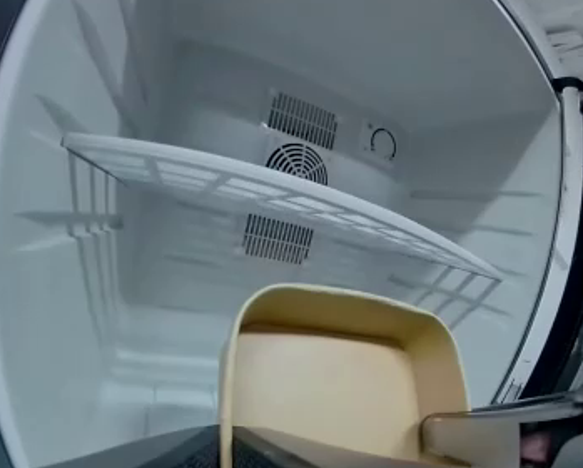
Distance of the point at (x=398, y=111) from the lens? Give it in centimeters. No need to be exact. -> The depth is 34 cm.
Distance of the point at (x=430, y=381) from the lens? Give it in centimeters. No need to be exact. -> The depth is 16 cm.
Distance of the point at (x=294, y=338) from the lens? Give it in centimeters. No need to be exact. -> The depth is 15 cm.
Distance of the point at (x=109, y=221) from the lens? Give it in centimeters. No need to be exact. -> The depth is 16 cm.
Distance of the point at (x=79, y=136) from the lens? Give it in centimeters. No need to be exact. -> The depth is 8 cm.
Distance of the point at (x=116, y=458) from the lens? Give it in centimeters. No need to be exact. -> The depth is 4 cm.
